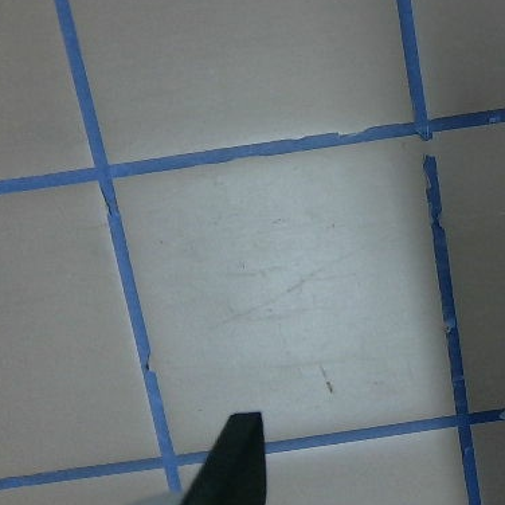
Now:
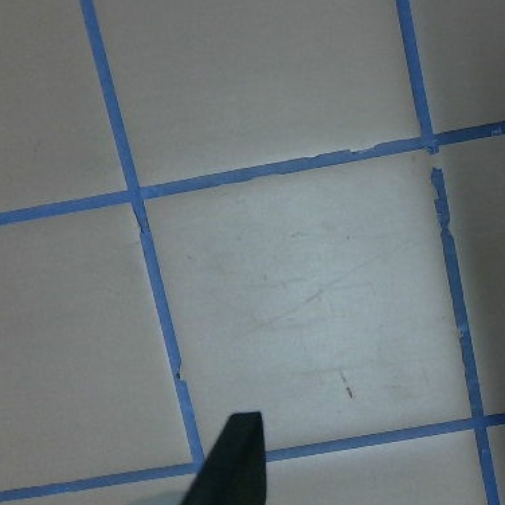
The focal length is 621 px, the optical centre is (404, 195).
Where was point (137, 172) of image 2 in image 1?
[106, 149]
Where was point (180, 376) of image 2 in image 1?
[149, 367]
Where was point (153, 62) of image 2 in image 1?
[126, 30]
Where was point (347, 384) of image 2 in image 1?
[327, 379]
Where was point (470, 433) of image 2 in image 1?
[453, 430]
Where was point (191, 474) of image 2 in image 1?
[162, 469]
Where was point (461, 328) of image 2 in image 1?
[448, 323]
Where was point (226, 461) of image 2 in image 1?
on the gripper
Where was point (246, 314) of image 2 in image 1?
[221, 304]
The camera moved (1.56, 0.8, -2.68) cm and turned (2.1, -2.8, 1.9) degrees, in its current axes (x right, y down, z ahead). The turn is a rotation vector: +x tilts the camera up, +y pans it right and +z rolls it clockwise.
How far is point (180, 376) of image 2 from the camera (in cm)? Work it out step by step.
Match in image 1: (149, 367)
Lens distortion: small
With the camera's turn undone = (149, 367) rotated by (-2.1, 2.8, -1.9) degrees = (187, 396)
Disparity in y = 396 - 376 = 20 px
Pixels from centre = 396 - 195 = 201 px
Depth = (focal length * move down - pixels from centre * move ahead) / disparity = (621 * 0.8 - 201 * (-2.68)) / 20 = (496.8 - (-538.68)) / 20 = 1035.48 / 20 = 51.8 cm
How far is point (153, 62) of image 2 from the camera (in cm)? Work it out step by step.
Match in image 1: (126, 30)
Lens distortion: small
With the camera's turn undone = (126, 30) rotated by (-2.1, 2.8, -1.9) degrees = (159, 66)
Disparity in x = 159 - 153 = 6 px, too small to triangulate
Depth by eye ~ 48.5 cm
